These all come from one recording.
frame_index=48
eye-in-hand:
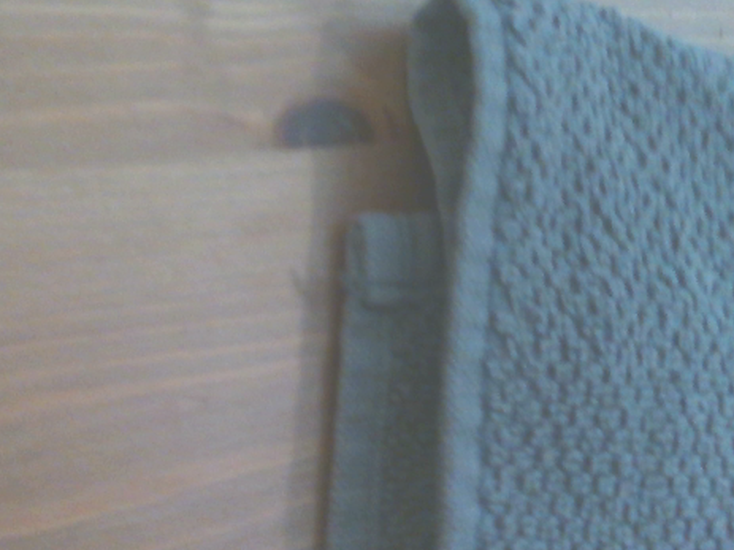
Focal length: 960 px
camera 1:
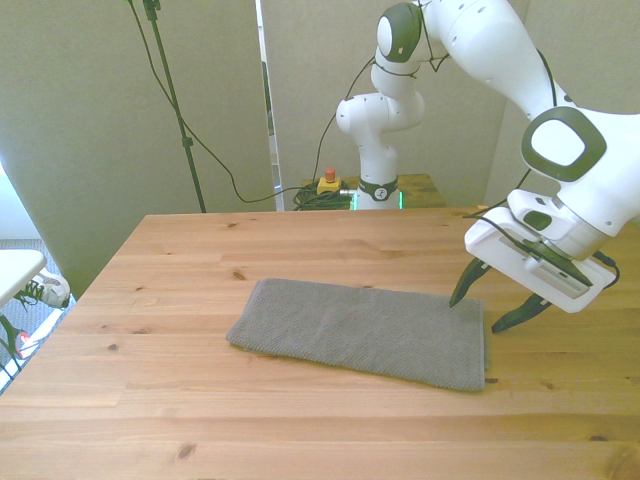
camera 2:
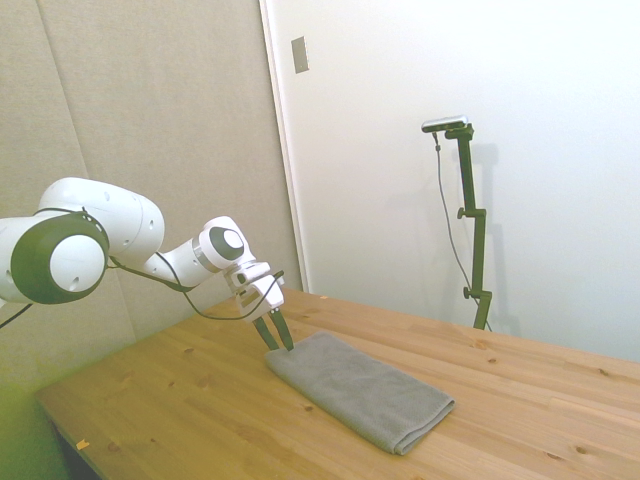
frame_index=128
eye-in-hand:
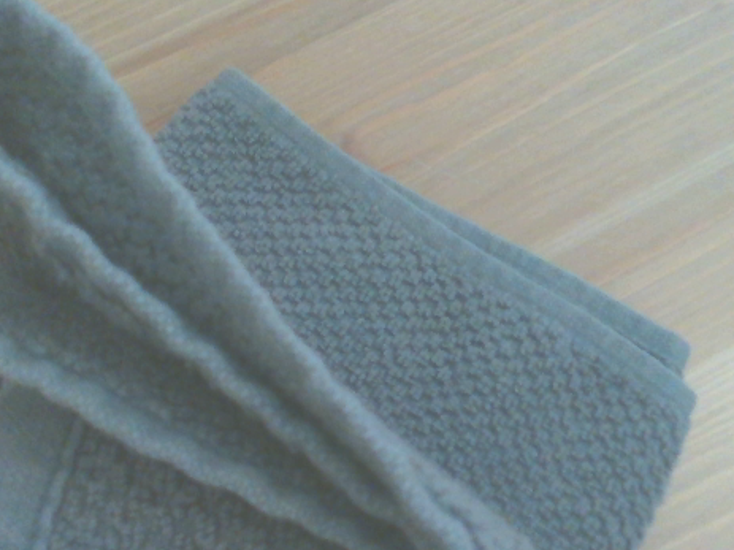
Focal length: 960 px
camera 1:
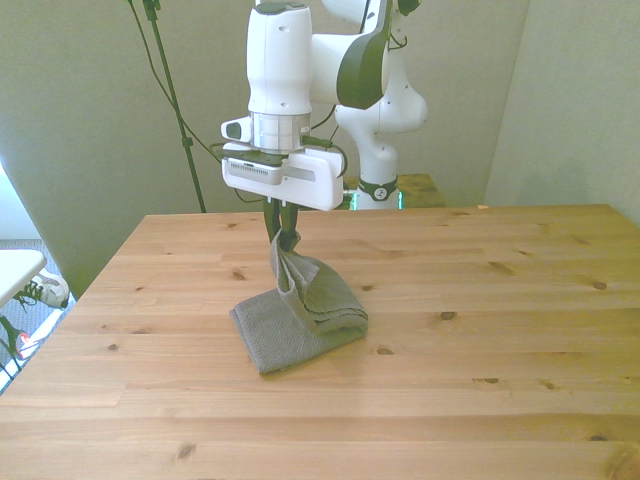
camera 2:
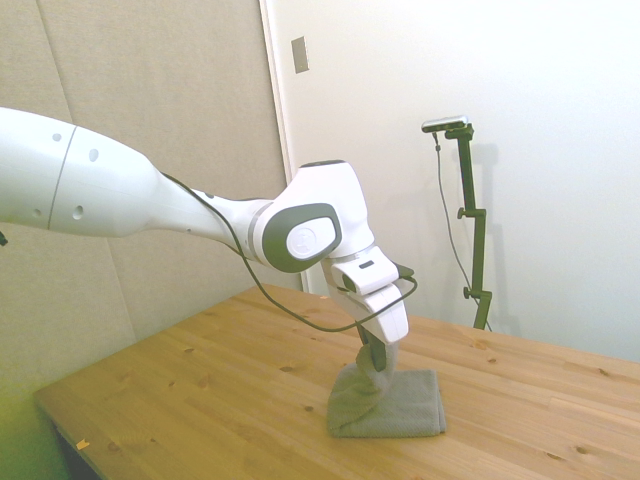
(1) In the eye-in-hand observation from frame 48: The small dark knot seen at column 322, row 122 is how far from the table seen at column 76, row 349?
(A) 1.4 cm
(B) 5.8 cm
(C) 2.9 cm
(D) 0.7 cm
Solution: B
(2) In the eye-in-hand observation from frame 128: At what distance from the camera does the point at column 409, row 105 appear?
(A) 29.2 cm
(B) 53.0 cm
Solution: A
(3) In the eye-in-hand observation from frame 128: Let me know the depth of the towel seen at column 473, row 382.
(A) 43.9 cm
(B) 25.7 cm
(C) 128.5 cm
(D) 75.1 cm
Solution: B
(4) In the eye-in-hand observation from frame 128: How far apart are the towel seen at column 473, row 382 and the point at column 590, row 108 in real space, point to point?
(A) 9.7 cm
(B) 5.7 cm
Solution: A
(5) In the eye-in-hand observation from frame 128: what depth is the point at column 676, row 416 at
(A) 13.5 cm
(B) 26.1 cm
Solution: B
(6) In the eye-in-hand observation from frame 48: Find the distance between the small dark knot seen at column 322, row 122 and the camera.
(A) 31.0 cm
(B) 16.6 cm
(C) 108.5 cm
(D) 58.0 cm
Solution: B
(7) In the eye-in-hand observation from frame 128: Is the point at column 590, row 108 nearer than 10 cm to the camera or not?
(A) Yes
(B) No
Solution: B
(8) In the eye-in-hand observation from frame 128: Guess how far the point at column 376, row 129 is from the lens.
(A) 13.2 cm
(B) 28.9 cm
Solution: B
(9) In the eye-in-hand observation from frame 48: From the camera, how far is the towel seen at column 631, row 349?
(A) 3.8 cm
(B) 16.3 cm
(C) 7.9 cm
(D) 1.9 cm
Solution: B
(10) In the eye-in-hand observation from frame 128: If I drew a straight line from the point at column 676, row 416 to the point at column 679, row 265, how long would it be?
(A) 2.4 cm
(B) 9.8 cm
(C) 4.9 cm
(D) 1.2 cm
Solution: C
